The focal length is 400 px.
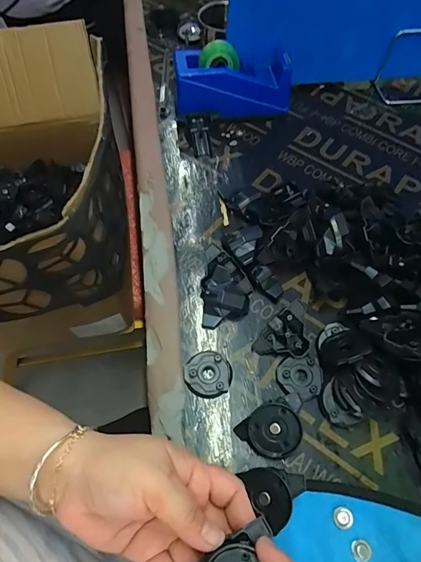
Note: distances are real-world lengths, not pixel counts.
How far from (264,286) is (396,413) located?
0.534 feet

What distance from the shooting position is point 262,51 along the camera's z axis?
50.0 centimetres

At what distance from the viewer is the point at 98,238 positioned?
0.479m

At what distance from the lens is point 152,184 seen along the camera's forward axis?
0.455 meters

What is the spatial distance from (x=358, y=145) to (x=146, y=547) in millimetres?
483

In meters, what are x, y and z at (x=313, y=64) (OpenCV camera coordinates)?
(0.140, -0.294, 0.541)

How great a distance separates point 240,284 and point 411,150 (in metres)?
0.299

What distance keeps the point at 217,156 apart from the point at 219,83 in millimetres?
84

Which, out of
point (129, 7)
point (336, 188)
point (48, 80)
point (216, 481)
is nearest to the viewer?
point (216, 481)

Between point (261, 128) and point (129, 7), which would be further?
point (129, 7)

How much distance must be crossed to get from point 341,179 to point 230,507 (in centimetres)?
37.3

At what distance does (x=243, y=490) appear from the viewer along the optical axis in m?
0.273

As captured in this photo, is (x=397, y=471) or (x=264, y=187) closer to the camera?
(x=397, y=471)

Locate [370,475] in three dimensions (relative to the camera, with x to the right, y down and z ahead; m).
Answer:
(0.131, 0.159, 0.325)

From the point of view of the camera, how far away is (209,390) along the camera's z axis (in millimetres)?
352

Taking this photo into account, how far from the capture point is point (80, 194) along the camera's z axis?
1.403ft

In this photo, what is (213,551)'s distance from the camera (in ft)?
0.785

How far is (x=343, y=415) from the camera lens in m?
0.338

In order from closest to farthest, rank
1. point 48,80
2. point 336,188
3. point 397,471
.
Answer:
point 397,471 → point 336,188 → point 48,80

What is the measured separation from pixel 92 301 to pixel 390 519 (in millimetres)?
413

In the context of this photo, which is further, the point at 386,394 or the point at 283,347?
the point at 283,347

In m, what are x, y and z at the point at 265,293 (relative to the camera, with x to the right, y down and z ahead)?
(0.056, 0.012, 0.401)

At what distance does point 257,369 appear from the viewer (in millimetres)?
366
